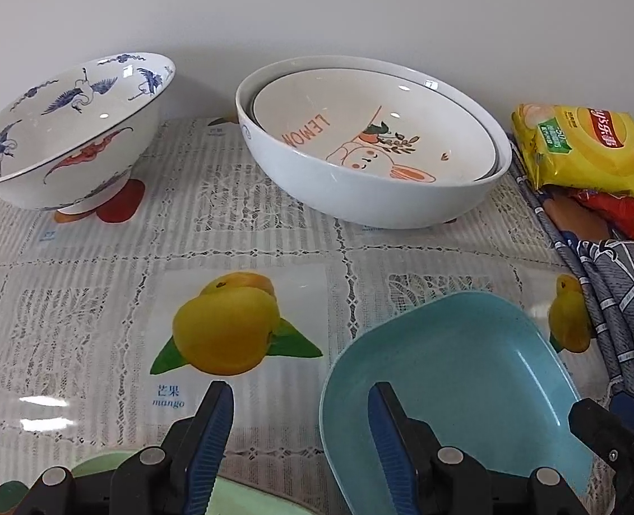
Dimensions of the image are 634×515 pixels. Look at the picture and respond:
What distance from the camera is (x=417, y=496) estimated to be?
0.203 feet

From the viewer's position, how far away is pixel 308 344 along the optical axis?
0.577ft

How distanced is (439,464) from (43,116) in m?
0.37

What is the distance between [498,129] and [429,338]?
0.17 m

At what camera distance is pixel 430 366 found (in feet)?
0.55

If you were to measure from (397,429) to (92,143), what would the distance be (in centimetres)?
20.0

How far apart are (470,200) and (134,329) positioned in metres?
0.21

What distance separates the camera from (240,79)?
303 mm

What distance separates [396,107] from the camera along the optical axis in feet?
0.95

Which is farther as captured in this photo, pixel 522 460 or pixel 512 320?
pixel 512 320

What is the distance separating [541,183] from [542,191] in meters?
0.02

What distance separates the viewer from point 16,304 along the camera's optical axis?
168 millimetres

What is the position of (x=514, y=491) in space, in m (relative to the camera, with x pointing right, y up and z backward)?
(0.050, -0.054, -0.059)

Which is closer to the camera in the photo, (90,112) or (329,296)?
(329,296)

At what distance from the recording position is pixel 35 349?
152mm

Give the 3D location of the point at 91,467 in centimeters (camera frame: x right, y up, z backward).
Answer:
(-9.2, -8.2, -9.8)

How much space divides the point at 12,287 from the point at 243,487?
0.22m

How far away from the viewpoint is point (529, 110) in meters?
0.29

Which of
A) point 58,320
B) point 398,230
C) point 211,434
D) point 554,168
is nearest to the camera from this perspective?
point 211,434

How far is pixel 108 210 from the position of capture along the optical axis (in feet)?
0.74

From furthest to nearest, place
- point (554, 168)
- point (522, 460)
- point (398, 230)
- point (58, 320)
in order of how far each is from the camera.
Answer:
point (554, 168) > point (398, 230) > point (58, 320) > point (522, 460)

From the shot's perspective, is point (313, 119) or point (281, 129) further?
point (313, 119)

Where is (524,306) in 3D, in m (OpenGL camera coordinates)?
(0.145, -0.029, -0.208)
